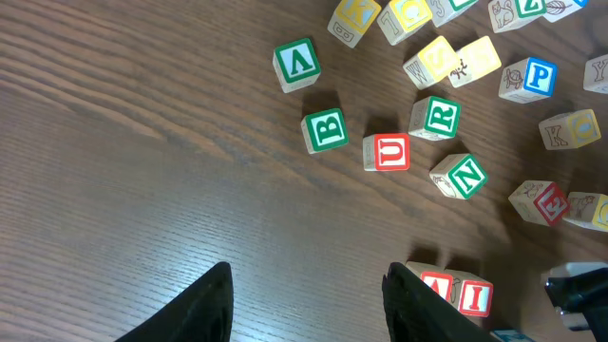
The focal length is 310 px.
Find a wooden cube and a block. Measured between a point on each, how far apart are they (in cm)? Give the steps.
Wooden cube: pixel (539, 200), depth ≈ 27.3 cm
Block: pixel (459, 176), depth ≈ 26.3 cm
Difference in the image plane ≈ 8.1 cm
Depth difference = 27.3 - 26.3 = 1.0 cm
Total distance = sqrt(difference in the image plane^2 + depth difference^2) = sqrt(8.1^2 + 1.0^2) = 8.2 cm
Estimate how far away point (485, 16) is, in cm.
29.8
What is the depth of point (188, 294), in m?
0.072
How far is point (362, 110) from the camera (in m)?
0.282
